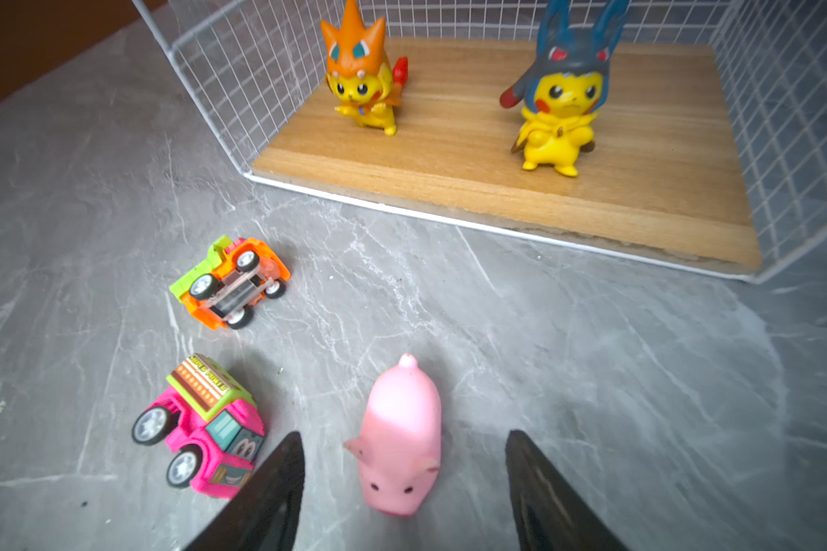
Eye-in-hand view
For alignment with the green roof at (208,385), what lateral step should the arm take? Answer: 7.9 cm left.
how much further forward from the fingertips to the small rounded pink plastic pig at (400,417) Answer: 1.3 cm.
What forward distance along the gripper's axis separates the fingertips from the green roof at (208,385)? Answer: 3.3 cm.
